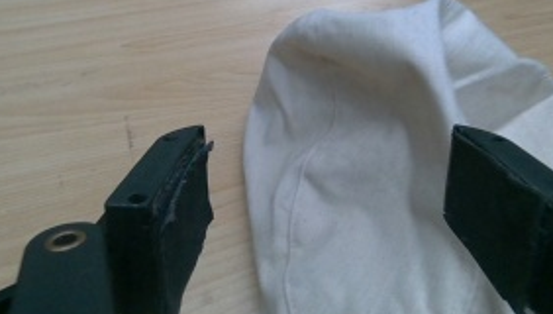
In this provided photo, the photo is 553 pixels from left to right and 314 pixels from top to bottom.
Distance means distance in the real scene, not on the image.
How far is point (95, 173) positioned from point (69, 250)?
0.214 metres

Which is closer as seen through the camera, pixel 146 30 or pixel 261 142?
pixel 261 142

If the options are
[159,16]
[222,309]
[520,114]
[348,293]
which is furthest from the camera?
[159,16]

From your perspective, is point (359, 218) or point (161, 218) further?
point (359, 218)

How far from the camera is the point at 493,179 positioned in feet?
0.269

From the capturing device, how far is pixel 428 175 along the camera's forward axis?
0.191 m

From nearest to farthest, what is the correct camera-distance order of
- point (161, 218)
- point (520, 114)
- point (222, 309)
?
point (161, 218) → point (222, 309) → point (520, 114)

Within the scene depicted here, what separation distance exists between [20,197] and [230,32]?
0.675ft

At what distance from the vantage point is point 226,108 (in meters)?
0.307

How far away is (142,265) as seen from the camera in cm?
7.2

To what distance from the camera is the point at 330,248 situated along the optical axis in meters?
0.205

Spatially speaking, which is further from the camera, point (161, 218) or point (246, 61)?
point (246, 61)

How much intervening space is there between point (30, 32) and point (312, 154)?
26.9cm

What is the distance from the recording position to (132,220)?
70 millimetres

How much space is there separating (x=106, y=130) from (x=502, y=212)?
0.852 feet

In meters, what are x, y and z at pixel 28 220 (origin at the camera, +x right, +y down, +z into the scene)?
(-0.138, 0.035, 0.240)

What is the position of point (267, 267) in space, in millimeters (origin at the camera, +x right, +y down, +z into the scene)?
(-4, 54, 214)

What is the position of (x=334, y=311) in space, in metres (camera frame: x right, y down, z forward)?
(0.025, 0.067, 0.189)

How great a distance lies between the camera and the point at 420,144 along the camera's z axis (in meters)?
0.195

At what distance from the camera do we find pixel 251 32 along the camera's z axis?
367mm

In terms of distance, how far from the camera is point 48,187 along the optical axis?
0.255m

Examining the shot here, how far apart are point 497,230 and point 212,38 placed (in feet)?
1.032

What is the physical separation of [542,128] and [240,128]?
0.633 ft
